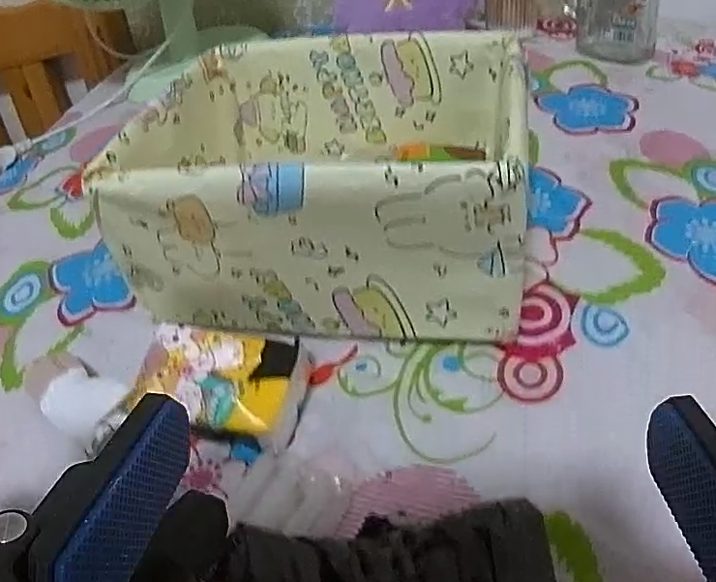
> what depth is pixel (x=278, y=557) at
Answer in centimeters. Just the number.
16.9
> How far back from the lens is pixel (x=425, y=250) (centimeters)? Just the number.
23.8
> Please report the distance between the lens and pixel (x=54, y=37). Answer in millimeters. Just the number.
677
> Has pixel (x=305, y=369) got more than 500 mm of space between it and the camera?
no
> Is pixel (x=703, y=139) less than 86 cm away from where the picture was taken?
yes
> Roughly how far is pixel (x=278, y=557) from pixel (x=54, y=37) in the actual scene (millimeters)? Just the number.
761
